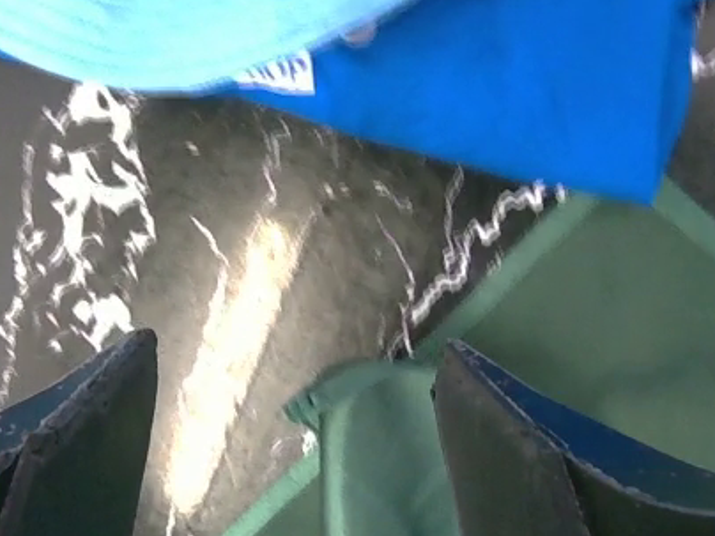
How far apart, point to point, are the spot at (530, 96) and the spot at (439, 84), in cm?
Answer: 2.6 centimetres or so.
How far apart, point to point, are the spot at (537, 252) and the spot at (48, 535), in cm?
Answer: 17.0 centimetres or so.
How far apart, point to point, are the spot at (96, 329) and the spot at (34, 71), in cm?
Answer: 10.6 centimetres or so.
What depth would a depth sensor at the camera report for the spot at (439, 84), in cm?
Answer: Approximately 20.4 centimetres.
